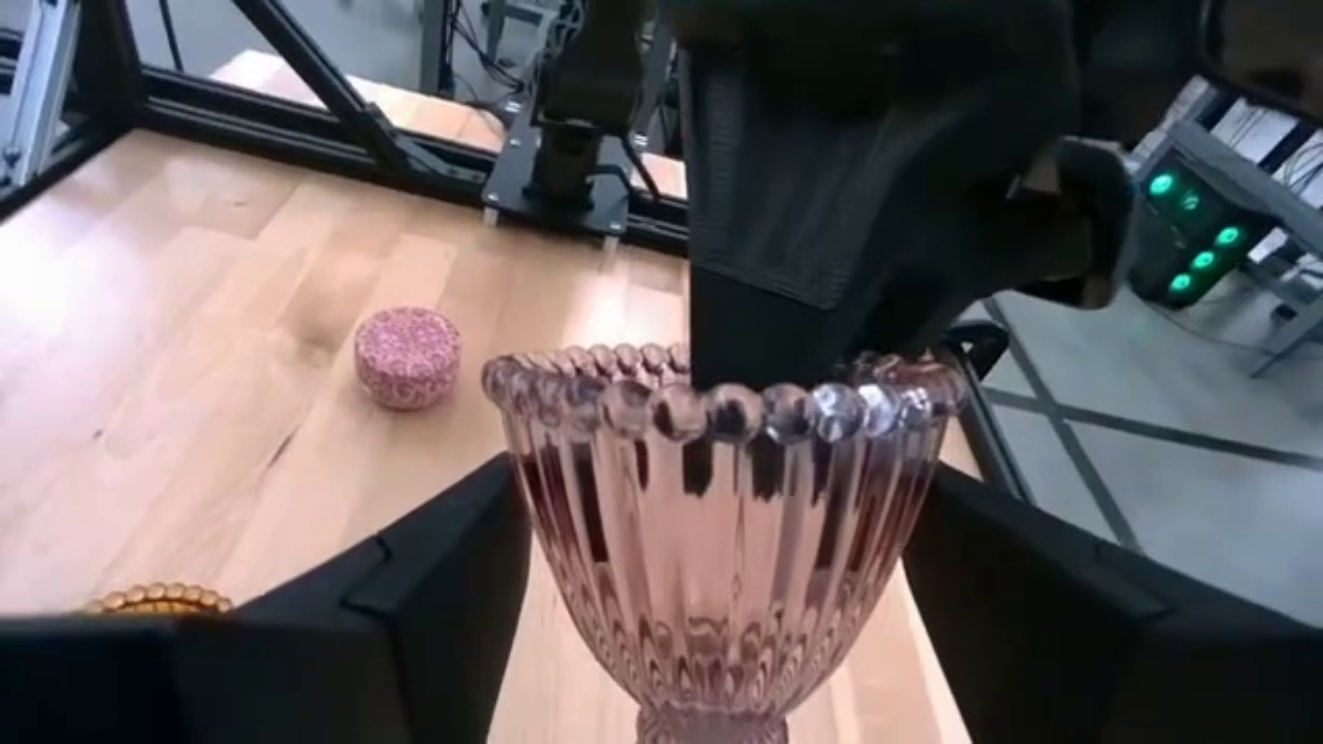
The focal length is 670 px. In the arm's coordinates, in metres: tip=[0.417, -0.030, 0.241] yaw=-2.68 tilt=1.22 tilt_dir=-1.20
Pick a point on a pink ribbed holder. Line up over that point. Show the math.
Pink ribbed holder: at (722, 515)
Spot straight below the gripper: below the picture
Gap right in the picture ≈ -0.009 m
Gap up in the picture ≈ -0.022 m (measured parallel to the ground, though from here the point appears above the landing spot)
Picture right, in the arm's axes = (cos(yaw), sin(yaw)) = (cos(-2.68), sin(-2.68)) = (-0.895, -0.445)
Picture up, in the arm's axes = (-sin(yaw), cos(yaw)) = (0.445, -0.895)
Move = gap right · picture right + gap up · picture up = -0.009 · (-0.895, -0.445) + (-0.022) · (0.445, -0.895) = (-0.002, 0.024) m
Target = tip + move = (0.417, -0.030) + (-0.002, 0.024) = (0.415, -0.006) m
Distance to move = √((-0.002)² + 0.024²) = 0.024 m
Lined up before the move (within 0.02 m)? 0.024 ≥ 0.02, so no
